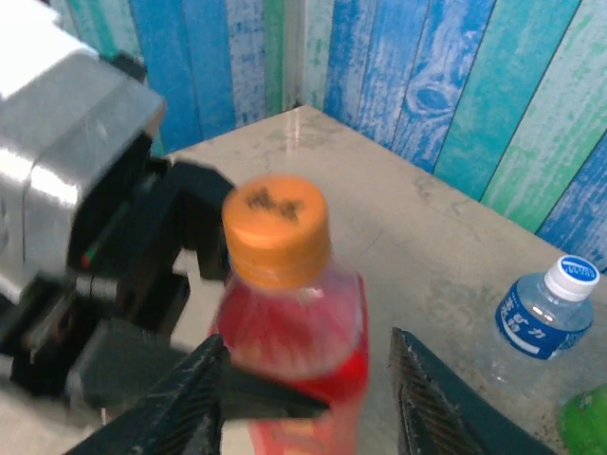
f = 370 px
### To reach the red bottle located at (291, 322), which vertical direction in the picture must the orange cap located at (277, 213) travel?
down

### which direction in depth does the orange cap located at (277, 213) travel to get to the blue-and-white cap located at (572, 279): farther from the camera or closer to it?
farther

### To bring the blue-and-white cap located at (572, 279) over to the green bottle located at (582, 422), does the robot need to move it down or up in the image?
down

### So to get the red bottle located at (291, 322) to the green bottle located at (582, 422), are we moving it closer to the camera or farther from the camera?
farther

